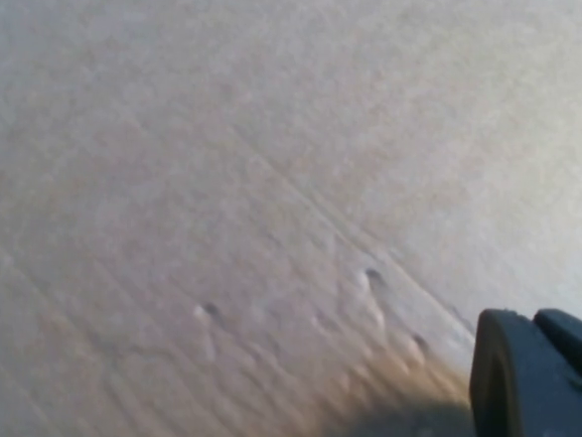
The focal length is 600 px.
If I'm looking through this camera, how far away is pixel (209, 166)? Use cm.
Somewhere near 14.6 centimeters.

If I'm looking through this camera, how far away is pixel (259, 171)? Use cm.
Somewhere near 14.8 centimeters.

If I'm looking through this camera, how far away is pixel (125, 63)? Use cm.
Somewhere near 15.7 centimeters.

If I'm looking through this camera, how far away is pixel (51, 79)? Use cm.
Somewhere near 15.1 centimeters.

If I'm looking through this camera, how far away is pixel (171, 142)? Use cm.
Somewhere near 14.8 centimeters.

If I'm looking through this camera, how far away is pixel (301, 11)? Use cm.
Somewhere near 17.5 centimeters.

